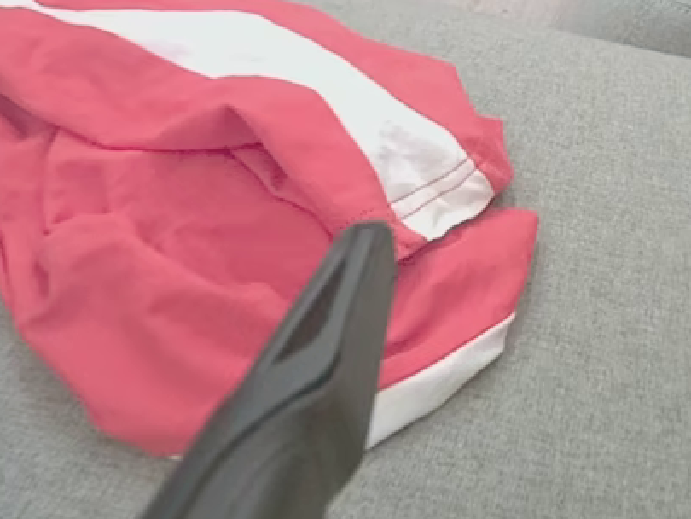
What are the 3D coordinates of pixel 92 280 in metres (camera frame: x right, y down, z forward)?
(-0.062, 0.005, 0.233)

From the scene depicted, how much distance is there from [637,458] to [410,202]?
0.099m

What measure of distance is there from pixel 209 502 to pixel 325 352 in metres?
0.017

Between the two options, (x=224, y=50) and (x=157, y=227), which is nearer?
(x=157, y=227)

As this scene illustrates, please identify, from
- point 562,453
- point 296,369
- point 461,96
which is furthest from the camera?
point 461,96

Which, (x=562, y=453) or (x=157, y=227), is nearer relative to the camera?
(x=562, y=453)

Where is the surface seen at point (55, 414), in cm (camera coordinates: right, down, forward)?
(-7.1, 3.8, 23.7)

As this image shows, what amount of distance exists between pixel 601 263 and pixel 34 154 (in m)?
0.186

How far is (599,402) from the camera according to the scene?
0.230m

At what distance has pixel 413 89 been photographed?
0.291 metres

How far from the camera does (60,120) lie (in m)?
0.293

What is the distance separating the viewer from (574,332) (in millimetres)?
249

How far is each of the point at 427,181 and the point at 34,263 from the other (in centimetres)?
11.2

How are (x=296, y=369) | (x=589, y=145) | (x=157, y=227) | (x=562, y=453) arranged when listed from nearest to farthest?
(x=296, y=369) < (x=562, y=453) < (x=157, y=227) < (x=589, y=145)

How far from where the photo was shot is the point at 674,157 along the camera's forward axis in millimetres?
322

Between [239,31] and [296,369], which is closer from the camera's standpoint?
[296,369]

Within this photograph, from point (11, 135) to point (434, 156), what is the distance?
0.139m

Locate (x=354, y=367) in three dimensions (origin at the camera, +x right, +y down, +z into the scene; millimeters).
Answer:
(1, 11, 86)

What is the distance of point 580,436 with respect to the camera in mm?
223

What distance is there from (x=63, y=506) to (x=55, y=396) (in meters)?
0.033

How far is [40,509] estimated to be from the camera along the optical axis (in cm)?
21.9

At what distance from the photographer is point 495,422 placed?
0.228m

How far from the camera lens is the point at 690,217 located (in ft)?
0.951
